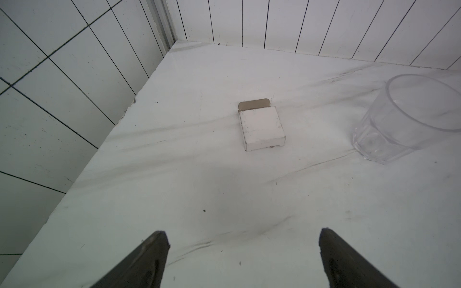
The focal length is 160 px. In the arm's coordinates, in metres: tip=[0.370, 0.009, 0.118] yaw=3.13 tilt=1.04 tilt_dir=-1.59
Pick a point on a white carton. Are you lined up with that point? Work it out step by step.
White carton: pixel (262, 129)
Spot straight below the gripper: (235, 245)
Error right in the picture ≈ 0.040 m
Error up in the picture ≈ 0.137 m
Picture right, in the arm's axes = (cos(yaw), sin(yaw)) = (cos(3.13), sin(3.13)) = (-1.000, 0.012)
Picture up, in the arm's axes = (-sin(yaw), cos(yaw)) = (-0.012, -1.000)
Move = error right × picture right + error up × picture up = 0.040 × (-1.000, 0.012) + 0.137 × (-0.012, -1.000) = (-0.042, -0.137) m
New position = tip + move = (0.370, 0.009) + (-0.042, -0.137) = (0.328, -0.128) m
Distance to move = √((-0.042)² + (-0.137)²) = 0.143 m
Lined up (within 0.02 m)? 0.143 ≥ 0.02, so no
